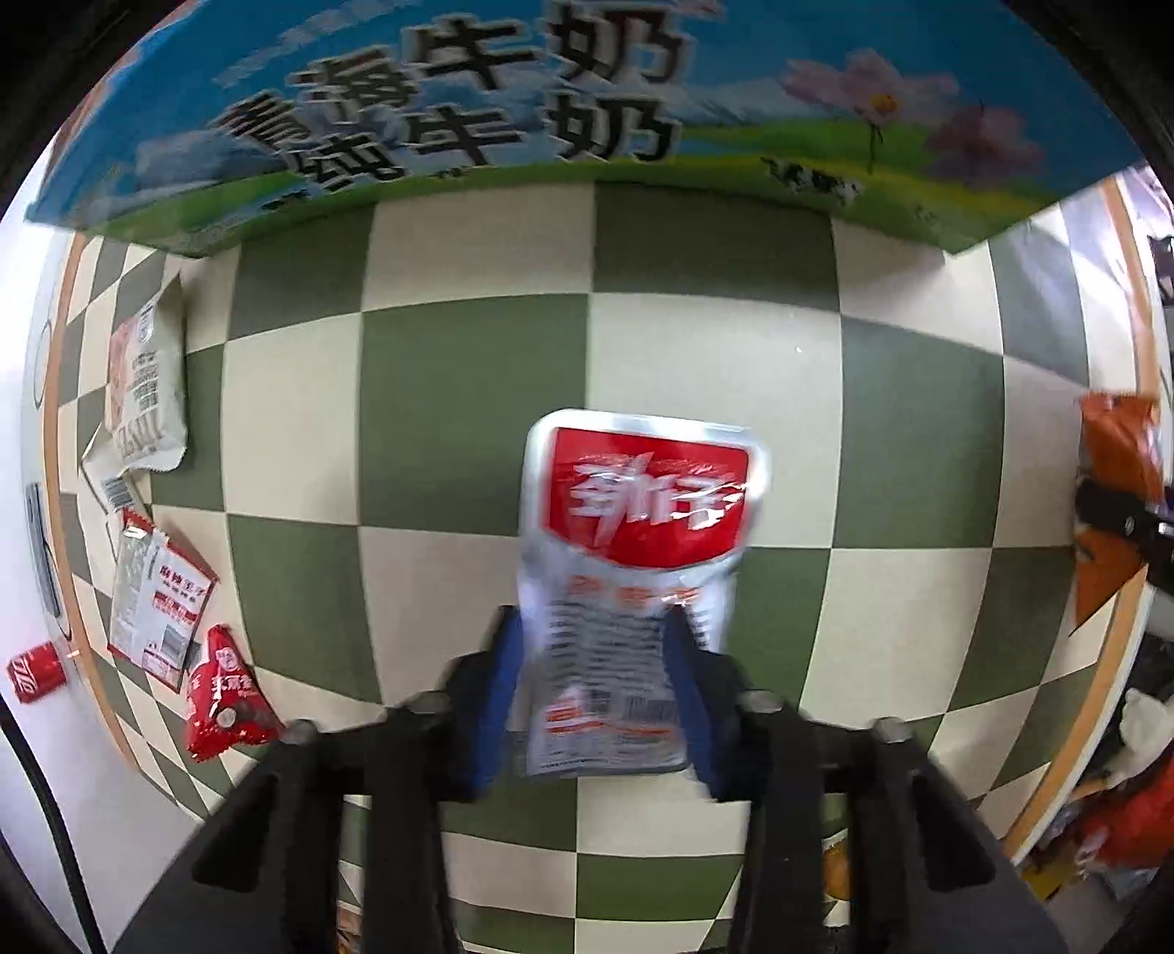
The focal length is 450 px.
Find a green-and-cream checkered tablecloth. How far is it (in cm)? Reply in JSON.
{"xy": [734, 331], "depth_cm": 14.6}
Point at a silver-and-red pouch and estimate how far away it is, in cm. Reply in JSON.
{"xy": [632, 580], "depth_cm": 12.7}
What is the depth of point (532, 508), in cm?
12.6
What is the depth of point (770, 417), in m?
0.15
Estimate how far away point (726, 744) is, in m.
0.07
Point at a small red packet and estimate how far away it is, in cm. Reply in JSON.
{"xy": [224, 698], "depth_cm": 18.9}
